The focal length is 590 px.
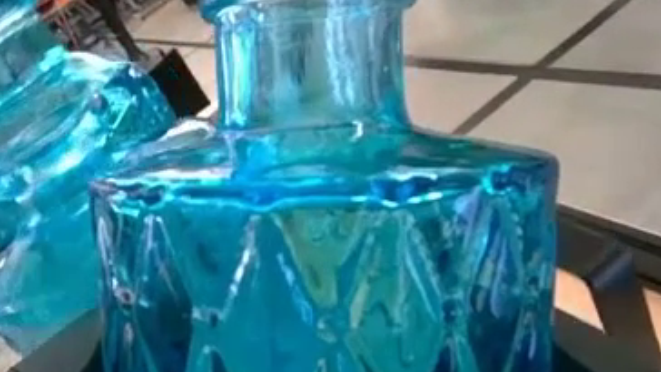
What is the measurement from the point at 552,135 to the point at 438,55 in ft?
3.249

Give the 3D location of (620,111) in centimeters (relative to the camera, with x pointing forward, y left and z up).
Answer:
(187.1, -83.8, 21.3)

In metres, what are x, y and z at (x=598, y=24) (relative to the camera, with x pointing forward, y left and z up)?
(2.364, -0.973, 0.590)

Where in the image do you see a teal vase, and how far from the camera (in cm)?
(329, 285), 6.6 cm

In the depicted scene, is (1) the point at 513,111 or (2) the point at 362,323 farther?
(1) the point at 513,111

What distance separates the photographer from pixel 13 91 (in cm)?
14.9

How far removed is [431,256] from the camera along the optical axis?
0.068 m

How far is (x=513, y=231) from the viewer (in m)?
0.071

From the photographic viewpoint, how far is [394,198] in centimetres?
6.6

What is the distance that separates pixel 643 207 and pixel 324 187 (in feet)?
5.344

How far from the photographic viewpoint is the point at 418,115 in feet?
7.978

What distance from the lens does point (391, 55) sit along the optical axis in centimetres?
8.4

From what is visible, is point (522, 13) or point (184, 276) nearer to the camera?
point (184, 276)

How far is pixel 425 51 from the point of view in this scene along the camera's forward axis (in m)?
2.904

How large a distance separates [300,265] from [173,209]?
0.015 m

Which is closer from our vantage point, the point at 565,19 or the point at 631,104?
the point at 631,104

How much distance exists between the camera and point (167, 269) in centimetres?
6.6

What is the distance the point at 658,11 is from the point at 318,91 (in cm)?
250.5
